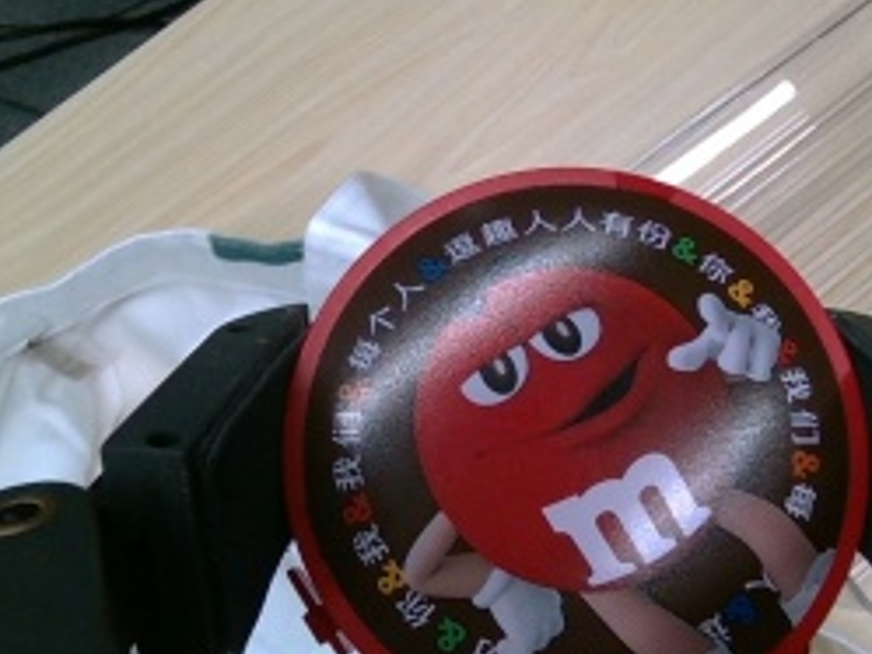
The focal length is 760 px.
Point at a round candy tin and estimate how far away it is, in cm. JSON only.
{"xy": [579, 417], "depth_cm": 8.0}
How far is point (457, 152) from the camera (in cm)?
35.2
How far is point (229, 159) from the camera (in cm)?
36.4
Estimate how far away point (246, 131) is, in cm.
36.7
